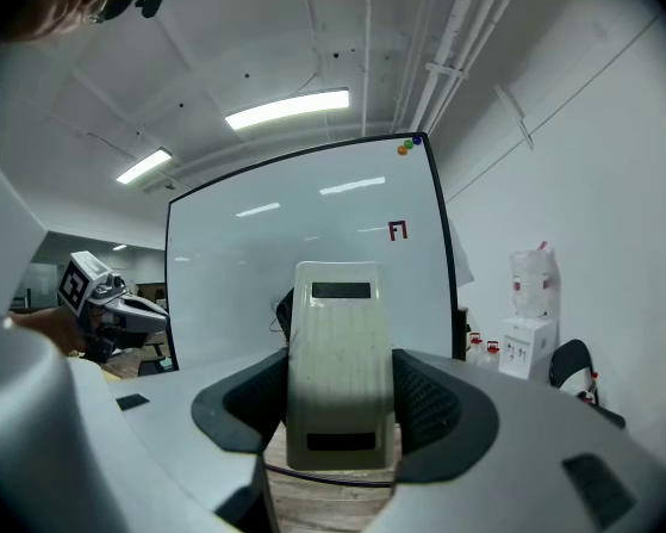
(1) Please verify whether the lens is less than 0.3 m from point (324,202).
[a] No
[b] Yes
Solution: a
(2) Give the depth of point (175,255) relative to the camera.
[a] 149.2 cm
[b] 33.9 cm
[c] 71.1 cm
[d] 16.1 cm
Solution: c
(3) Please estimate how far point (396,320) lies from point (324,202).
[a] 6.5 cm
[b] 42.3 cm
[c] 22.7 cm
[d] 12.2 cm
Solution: b
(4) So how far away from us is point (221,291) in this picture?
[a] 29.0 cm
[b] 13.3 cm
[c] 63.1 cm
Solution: c
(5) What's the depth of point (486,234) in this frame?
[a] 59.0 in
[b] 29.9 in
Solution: a
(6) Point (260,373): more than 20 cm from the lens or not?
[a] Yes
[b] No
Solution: b
